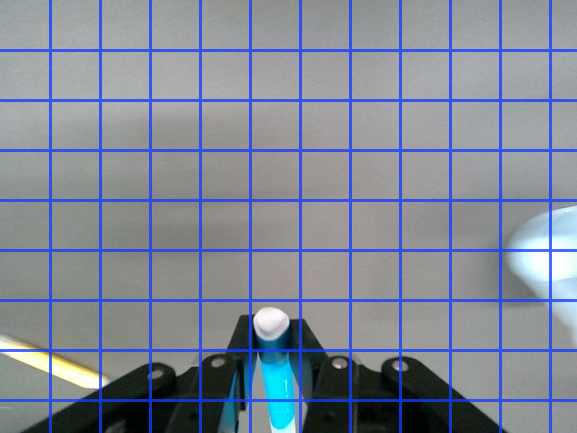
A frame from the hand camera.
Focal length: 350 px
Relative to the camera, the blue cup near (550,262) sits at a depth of 13.0 inches.
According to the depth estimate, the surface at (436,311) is 14.3 inches from the camera.
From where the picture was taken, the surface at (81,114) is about 11.5 inches away.
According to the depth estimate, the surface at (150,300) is 14.8 inches from the camera.
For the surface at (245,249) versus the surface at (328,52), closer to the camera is the surface at (328,52).
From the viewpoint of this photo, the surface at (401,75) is 10.5 inches away.
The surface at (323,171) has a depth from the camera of 12.0 inches.
